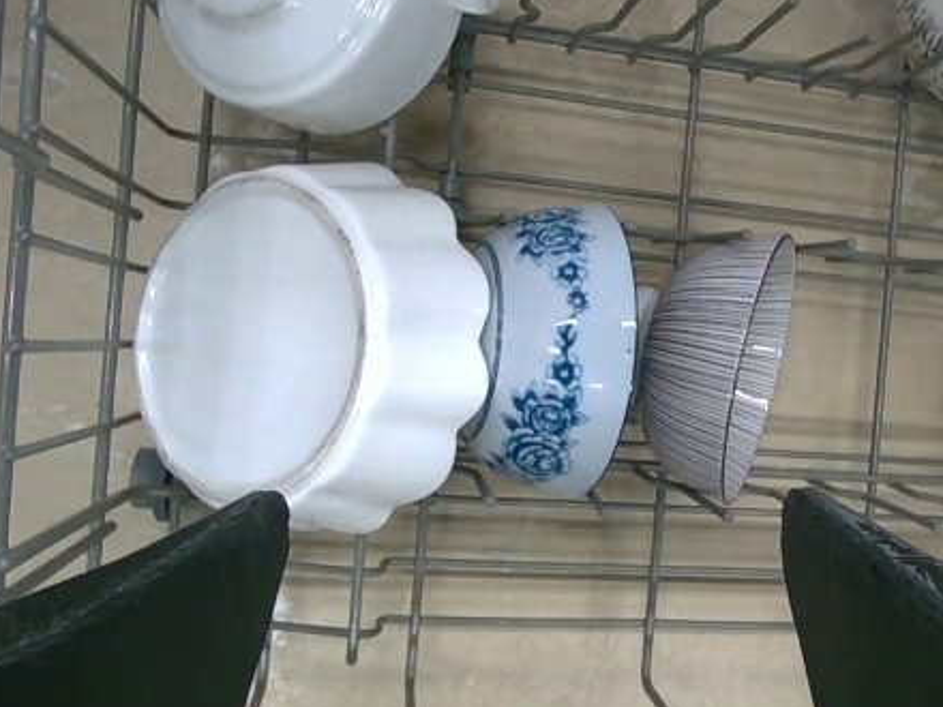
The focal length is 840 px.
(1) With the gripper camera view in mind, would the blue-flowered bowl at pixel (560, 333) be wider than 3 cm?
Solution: Yes.
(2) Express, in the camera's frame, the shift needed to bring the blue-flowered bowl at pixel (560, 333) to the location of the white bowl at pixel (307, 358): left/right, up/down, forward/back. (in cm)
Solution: 8.1 left, then 0.9 down, then 1.0 back
